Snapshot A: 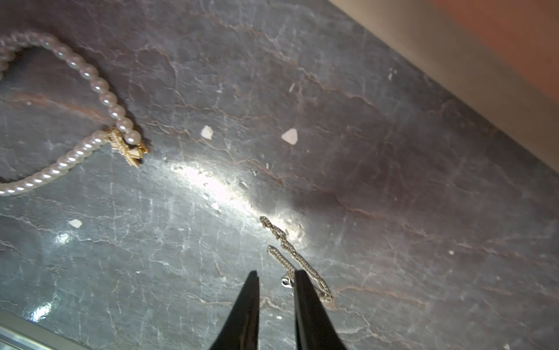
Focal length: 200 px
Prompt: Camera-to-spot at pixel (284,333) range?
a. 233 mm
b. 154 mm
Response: b

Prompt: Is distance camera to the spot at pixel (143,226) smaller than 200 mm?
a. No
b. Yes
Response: b

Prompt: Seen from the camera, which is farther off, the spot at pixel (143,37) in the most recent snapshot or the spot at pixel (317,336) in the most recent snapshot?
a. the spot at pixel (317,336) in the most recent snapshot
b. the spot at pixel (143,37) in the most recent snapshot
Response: b

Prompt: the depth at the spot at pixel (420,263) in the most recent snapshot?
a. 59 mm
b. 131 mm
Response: b

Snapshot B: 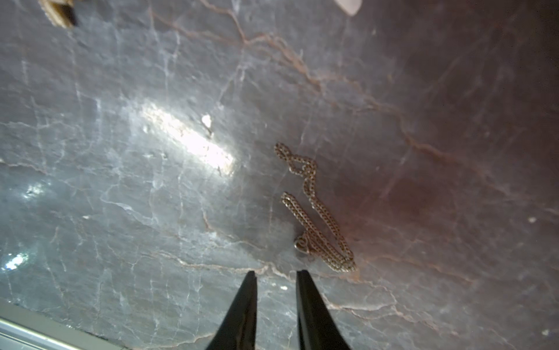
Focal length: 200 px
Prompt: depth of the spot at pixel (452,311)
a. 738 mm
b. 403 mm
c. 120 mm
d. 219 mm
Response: c

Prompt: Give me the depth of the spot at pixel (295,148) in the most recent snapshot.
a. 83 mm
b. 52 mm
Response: a

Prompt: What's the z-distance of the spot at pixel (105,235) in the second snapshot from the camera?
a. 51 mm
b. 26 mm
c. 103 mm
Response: c

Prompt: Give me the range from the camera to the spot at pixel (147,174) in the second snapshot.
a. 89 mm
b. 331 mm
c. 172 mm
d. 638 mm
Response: a

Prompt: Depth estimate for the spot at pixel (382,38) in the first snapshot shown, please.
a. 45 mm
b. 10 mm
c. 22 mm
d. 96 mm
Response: d

